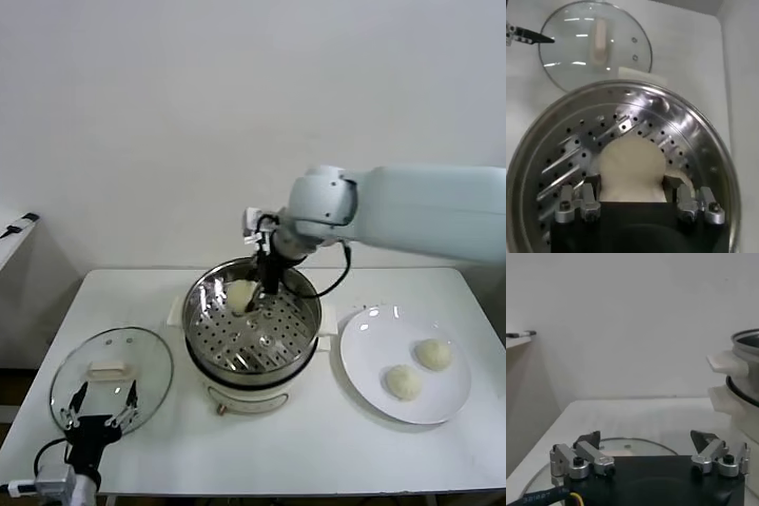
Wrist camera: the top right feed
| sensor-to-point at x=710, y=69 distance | 0.65 m |
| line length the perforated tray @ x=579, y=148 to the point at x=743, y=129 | 0.42 m |
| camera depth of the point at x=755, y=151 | 0.53 m |
